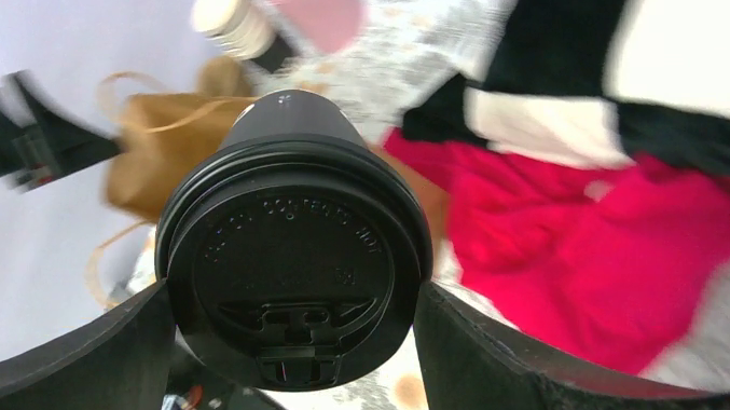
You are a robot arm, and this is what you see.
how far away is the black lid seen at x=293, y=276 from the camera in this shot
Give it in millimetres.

139

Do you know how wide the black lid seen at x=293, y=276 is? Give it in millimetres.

82

